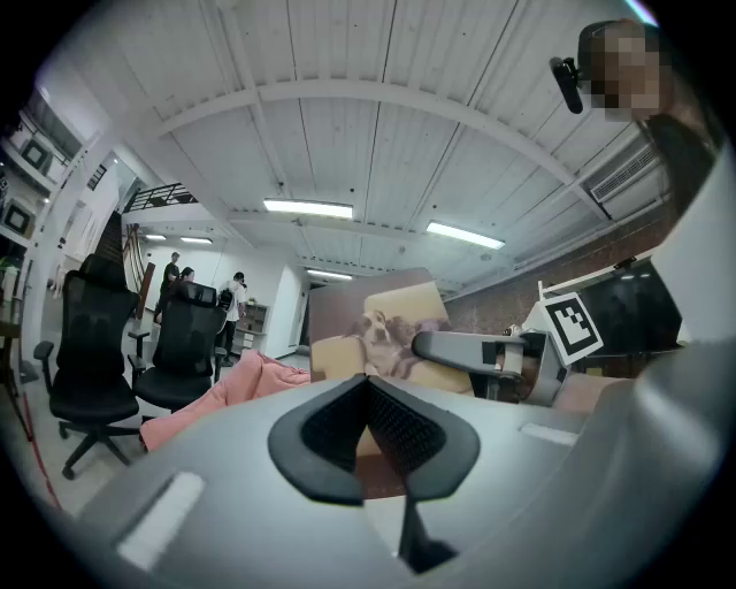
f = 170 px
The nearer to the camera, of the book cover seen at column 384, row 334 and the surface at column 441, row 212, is the book cover seen at column 384, row 334.
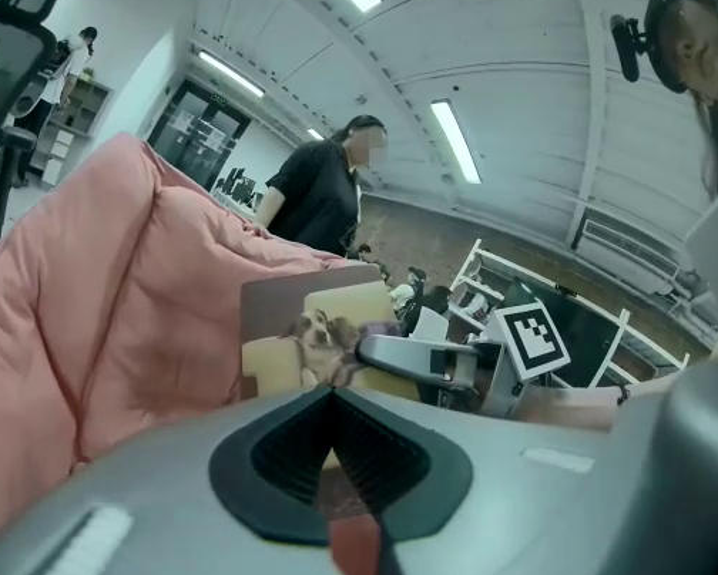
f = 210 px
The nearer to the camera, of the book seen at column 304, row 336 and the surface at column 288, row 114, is the book seen at column 304, row 336.
